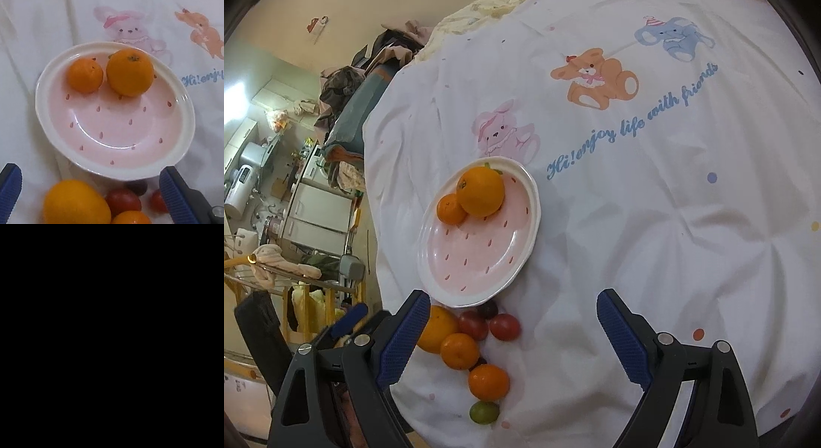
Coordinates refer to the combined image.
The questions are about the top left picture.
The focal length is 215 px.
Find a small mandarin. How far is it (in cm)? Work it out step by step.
Pixel: (85, 75)
Endpoints: (65, 75), (103, 75)
Apparent size = 103 - 65 = 38 px
True size ≈ 4.7 cm
Distance = focal length · true size / apparent size = 215 · 4.7 / 38 = 26.6 cm
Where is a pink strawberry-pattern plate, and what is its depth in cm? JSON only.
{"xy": [123, 146], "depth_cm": 24.5}
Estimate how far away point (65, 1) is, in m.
0.338
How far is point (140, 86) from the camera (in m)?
0.257
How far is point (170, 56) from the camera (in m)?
0.320
